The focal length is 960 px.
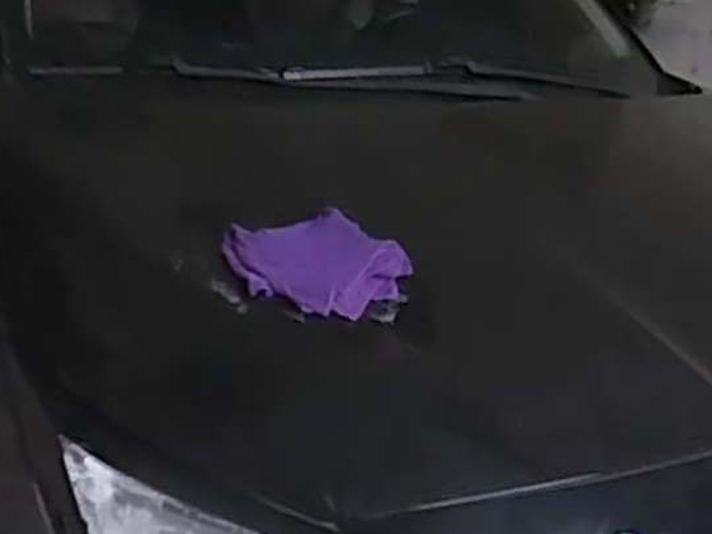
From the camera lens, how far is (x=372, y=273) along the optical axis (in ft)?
3.524

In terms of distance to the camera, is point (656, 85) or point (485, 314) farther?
point (656, 85)

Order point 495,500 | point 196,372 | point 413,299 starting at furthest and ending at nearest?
1. point 413,299
2. point 196,372
3. point 495,500

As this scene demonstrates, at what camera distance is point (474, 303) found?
1108mm

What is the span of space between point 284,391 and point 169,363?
13.2 cm

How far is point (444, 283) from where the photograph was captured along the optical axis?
1129 millimetres

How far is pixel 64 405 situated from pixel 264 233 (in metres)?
0.286

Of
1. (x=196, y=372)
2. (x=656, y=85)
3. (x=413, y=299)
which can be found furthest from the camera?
(x=656, y=85)

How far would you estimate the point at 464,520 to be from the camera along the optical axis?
86.7cm

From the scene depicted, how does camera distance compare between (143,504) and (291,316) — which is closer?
(143,504)

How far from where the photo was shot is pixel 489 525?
0.860 meters

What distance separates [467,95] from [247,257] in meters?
0.844

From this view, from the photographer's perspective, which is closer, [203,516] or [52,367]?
[203,516]

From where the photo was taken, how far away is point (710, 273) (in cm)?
122.1

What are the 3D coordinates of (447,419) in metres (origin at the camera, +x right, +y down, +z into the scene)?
(0.092, 0.153, 0.958)

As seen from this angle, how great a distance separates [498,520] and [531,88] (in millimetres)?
1147

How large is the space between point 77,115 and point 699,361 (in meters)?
0.946

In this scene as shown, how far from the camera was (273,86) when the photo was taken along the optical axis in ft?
5.513

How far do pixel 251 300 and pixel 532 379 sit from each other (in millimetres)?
312

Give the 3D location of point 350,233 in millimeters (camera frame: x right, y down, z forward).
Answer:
(-6, -40, 1133)

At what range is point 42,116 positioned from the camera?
1436 mm

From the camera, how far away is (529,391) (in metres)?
1.009

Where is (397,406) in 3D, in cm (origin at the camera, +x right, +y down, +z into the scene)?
(4.0, 13.4, 92.1)
